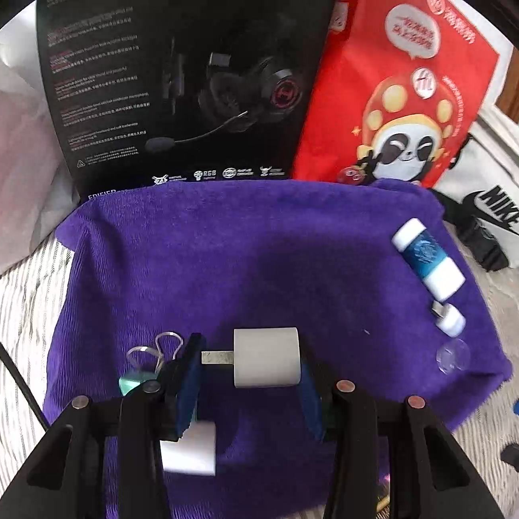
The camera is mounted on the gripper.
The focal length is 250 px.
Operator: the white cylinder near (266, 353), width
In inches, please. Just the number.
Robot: 1.1
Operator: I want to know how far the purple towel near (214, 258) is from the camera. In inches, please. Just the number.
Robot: 7.0
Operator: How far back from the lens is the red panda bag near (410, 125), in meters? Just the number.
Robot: 0.167
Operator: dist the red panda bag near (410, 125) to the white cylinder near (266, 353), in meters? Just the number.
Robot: 0.246
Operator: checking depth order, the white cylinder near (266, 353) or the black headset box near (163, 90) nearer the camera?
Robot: white cylinder
